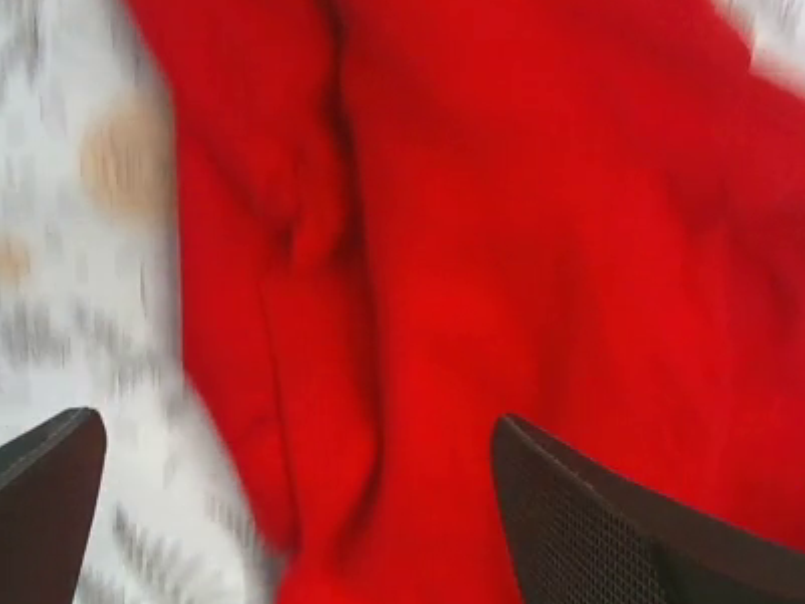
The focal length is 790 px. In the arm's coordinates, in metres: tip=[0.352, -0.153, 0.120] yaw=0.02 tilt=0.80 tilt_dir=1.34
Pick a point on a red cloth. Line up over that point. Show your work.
Red cloth: pixel (575, 223)
Where the gripper would land: (219, 365)
Gap right in the image ≈ 0.090 m
Gap up in the image ≈ 0.041 m
Image right, in the arm's axes = (cos(yaw), sin(yaw)) = (cos(0.02), sin(0.02)) = (1.000, 0.020)
Image up, in the arm's axes = (-sin(yaw), cos(yaw)) = (-0.020, 1.000)
Move = gap right × image right + gap up × image up = 0.090 × (1.000, 0.020) + 0.041 × (-0.020, 1.000) = (0.089, 0.043) m
Goal = tip + move = (0.352, -0.153) + (0.089, 0.043) = (0.441, -0.110) m
Distance to move = √(0.089² + 0.043²) = 0.099 m
Lined up to begin with (within 0.02 m)? 0.099 ≥ 0.02, so no
